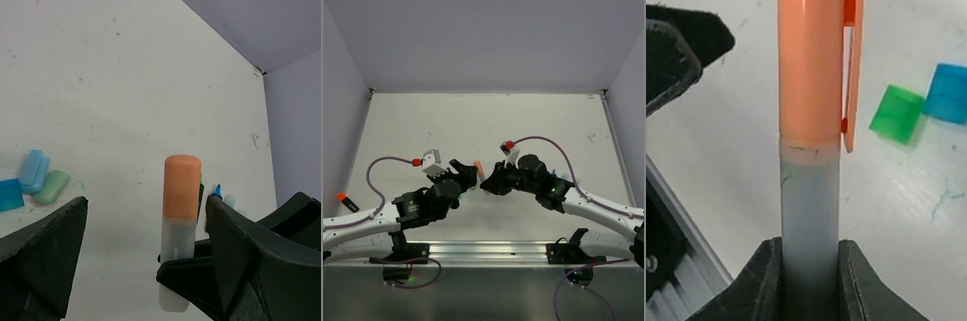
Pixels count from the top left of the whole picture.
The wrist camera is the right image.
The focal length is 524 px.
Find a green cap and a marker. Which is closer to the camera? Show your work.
Green cap: pixel (897, 113), depth ~ 31.0 cm
Marker: pixel (808, 224), depth ~ 12.0 cm
Compare the depths: 12.0 < 31.0
Closer: marker
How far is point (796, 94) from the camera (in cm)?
11.1
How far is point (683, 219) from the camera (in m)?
0.425
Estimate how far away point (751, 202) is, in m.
0.386
